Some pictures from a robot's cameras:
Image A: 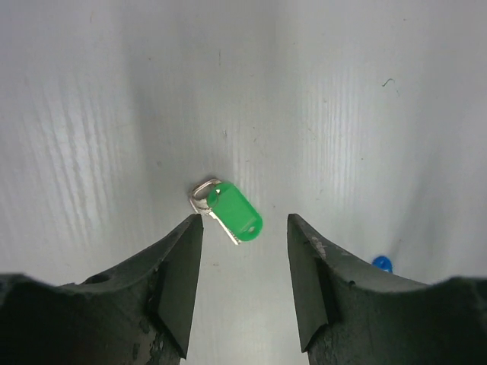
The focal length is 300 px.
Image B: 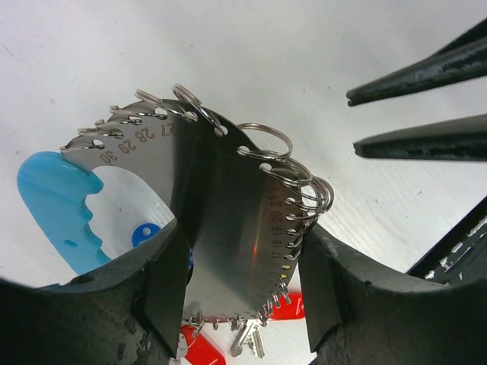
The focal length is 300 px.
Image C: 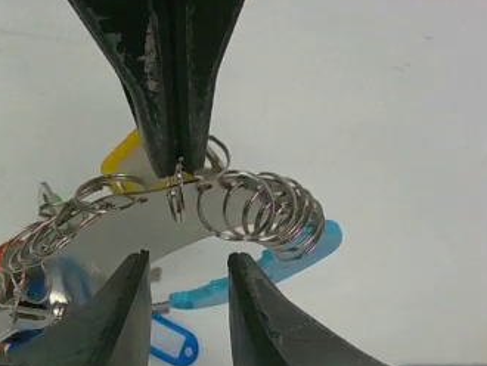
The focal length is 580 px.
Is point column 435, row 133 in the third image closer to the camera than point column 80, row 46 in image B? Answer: no
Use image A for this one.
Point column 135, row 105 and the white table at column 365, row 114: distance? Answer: roughly 0.153 meters
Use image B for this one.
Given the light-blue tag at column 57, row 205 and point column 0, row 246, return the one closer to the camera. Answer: the light-blue tag at column 57, row 205
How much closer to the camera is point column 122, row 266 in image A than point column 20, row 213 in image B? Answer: 0.121 meters
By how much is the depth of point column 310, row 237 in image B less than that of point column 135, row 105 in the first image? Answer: 0.048 meters
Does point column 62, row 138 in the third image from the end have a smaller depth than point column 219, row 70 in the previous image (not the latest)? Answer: yes
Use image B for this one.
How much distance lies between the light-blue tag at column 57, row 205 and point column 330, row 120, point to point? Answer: roughly 0.193 meters
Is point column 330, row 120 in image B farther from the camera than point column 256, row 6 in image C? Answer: no
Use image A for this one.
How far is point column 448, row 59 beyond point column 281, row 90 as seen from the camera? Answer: roughly 0.033 meters
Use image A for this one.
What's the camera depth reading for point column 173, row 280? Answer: roughly 0.089 meters
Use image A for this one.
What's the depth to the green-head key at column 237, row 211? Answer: roughly 0.195 meters
